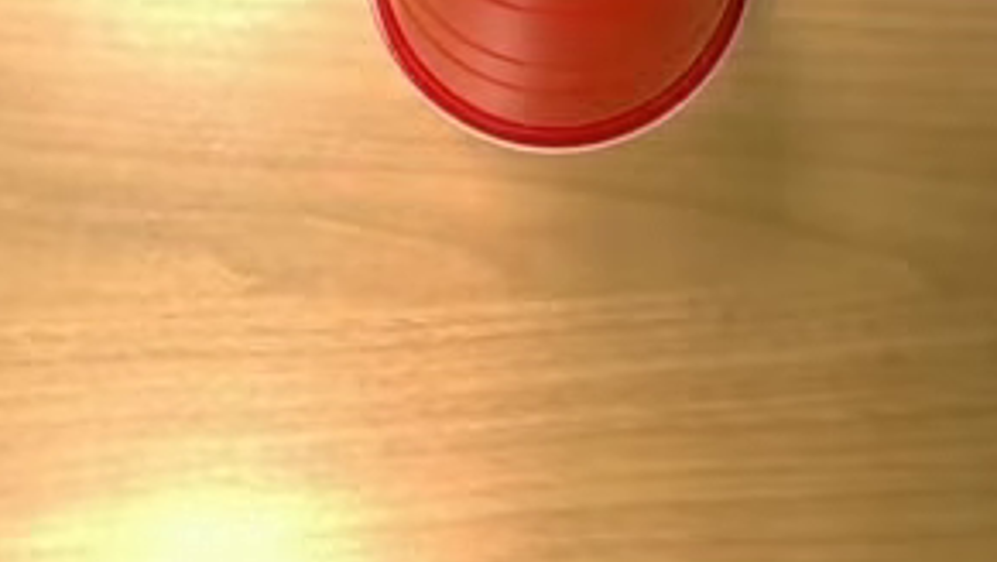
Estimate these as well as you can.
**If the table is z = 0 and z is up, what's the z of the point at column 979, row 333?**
0 mm.

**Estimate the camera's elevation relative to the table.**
339 mm.

